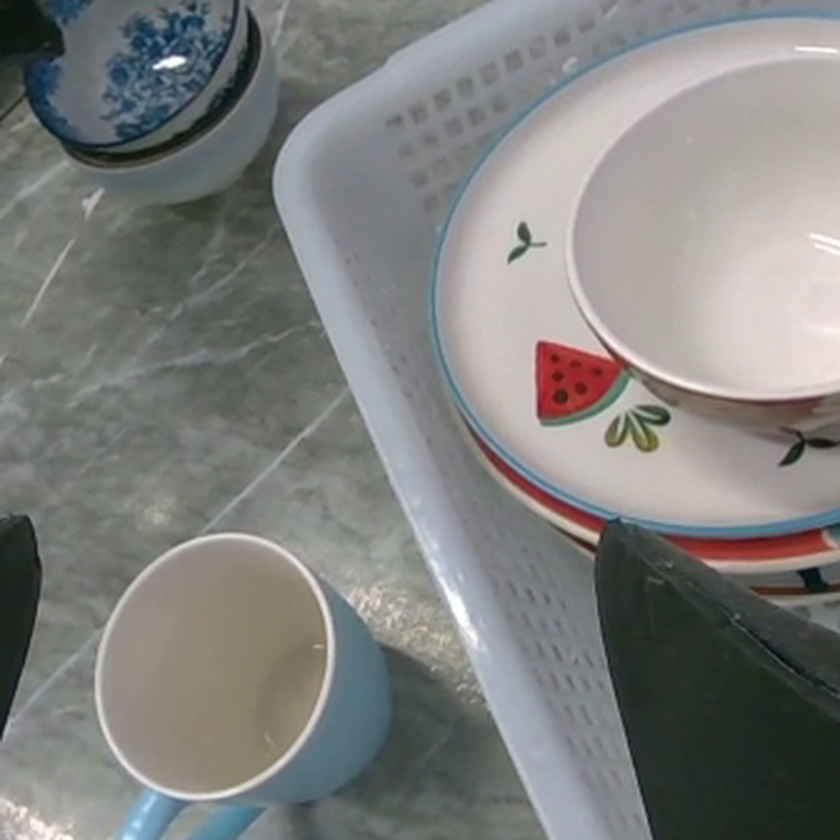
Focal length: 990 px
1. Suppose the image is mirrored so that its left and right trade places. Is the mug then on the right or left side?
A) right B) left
A) right
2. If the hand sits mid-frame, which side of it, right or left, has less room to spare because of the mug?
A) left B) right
A) left
